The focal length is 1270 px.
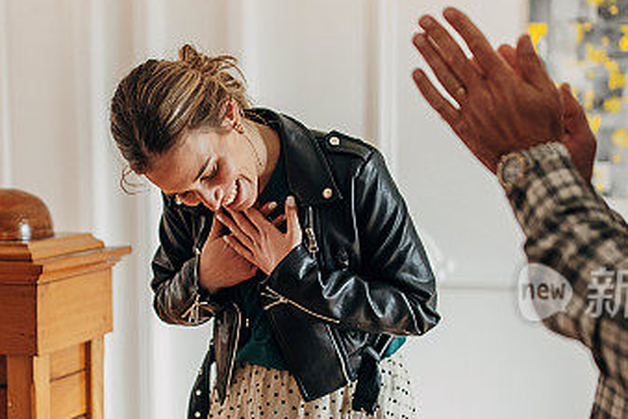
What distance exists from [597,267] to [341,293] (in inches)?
43.2

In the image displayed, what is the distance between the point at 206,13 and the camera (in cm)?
530

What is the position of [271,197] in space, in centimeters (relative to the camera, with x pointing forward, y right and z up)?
(262, -9, 2)

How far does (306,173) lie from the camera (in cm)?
259

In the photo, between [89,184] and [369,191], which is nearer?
[369,191]

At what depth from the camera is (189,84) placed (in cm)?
249

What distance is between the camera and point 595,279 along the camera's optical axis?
143 centimetres

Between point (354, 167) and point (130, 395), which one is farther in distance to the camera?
point (130, 395)

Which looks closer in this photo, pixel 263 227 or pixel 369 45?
pixel 263 227

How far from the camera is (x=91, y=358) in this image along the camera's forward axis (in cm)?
302

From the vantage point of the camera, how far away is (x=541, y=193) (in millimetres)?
1550

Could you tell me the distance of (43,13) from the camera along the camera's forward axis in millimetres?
5379

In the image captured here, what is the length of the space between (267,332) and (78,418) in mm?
660

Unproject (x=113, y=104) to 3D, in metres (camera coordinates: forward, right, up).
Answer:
(2.56, -0.41, 0.21)

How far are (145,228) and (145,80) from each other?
2.82m

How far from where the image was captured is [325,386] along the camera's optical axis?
2507mm

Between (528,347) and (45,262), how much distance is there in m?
2.96

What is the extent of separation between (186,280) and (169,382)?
2.81m

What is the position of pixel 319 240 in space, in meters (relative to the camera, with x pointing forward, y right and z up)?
(2.60, 0.01, -0.06)

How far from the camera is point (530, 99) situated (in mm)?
1633

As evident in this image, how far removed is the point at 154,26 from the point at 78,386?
2568mm
